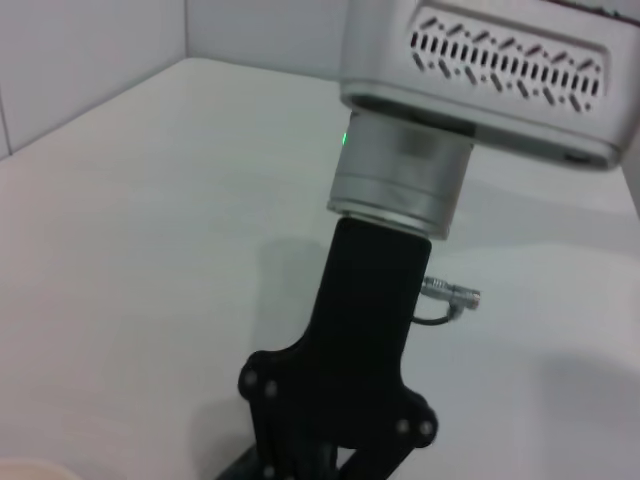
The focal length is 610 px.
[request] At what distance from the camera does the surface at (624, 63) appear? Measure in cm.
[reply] 20 cm or so.
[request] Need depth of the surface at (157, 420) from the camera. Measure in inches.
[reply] Somewhere near 13 in.
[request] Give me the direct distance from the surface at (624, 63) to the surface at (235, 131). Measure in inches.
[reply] Looks like 21 in.
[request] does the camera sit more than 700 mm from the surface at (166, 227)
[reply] No
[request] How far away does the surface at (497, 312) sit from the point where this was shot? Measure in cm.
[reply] 45 cm or so.
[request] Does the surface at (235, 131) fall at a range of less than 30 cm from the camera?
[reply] No
